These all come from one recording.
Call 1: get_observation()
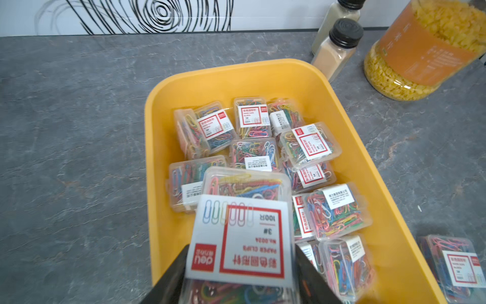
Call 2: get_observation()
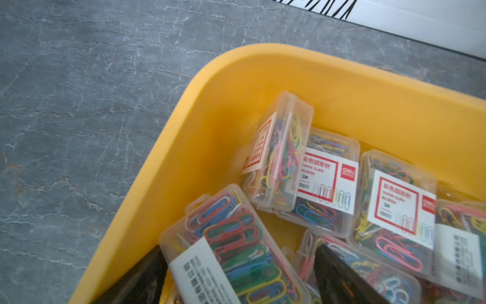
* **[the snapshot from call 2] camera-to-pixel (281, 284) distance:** 80 millimetres.
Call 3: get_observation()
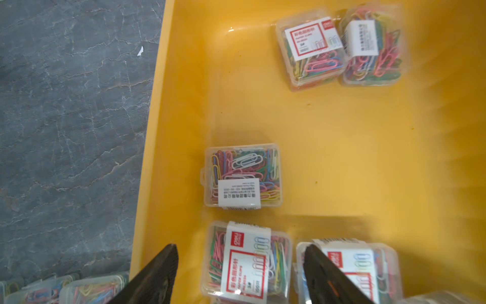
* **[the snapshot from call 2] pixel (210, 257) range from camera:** 84 millimetres.
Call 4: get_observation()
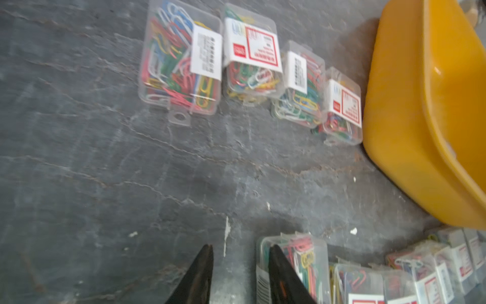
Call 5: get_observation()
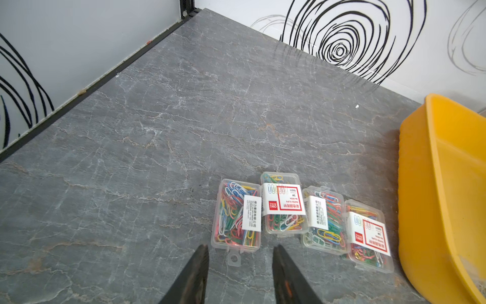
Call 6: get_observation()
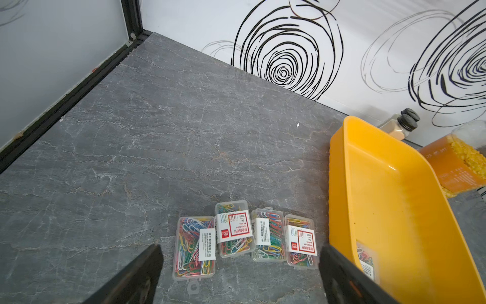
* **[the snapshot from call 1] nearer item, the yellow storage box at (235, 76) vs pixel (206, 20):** The yellow storage box at (235, 76).
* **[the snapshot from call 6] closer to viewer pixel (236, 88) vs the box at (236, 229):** The box at (236, 229).
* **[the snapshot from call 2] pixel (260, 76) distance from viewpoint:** 111 millimetres.
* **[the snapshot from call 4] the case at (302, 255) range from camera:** 126 millimetres.
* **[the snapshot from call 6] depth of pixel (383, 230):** 351 millimetres.
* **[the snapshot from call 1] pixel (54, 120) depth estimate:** 266 millimetres.
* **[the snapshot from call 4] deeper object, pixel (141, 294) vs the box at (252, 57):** The box at (252, 57).
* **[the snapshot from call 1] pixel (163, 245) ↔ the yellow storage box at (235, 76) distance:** 216 millimetres.
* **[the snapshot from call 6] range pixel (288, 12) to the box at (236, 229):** 481 millimetres.
